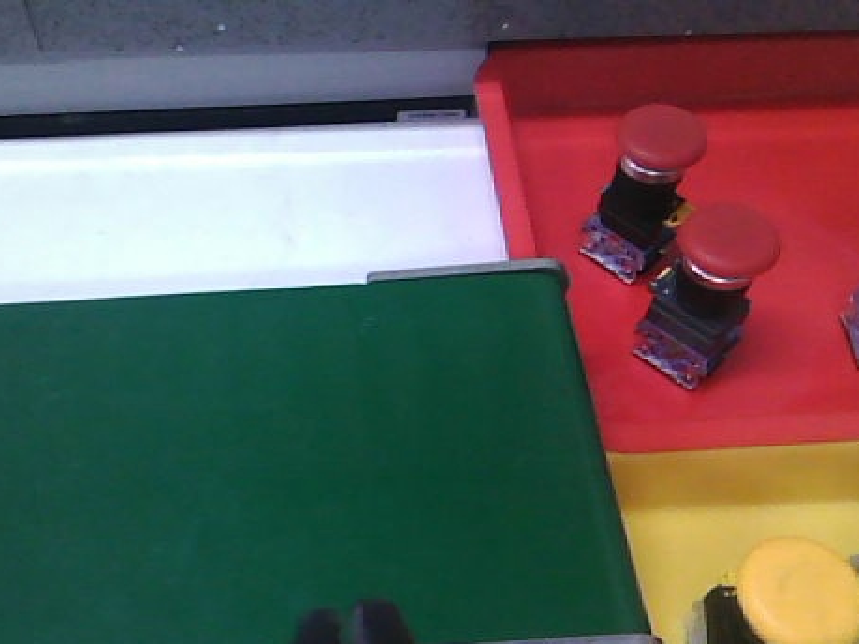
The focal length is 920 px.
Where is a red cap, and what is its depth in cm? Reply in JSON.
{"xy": [661, 139], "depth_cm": 38.8}
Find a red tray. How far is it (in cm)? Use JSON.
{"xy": [828, 122], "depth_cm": 49.9}
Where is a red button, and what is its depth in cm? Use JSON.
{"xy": [725, 238], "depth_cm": 35.5}
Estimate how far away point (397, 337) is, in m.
0.346
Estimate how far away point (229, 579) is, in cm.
29.7
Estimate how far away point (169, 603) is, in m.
0.293
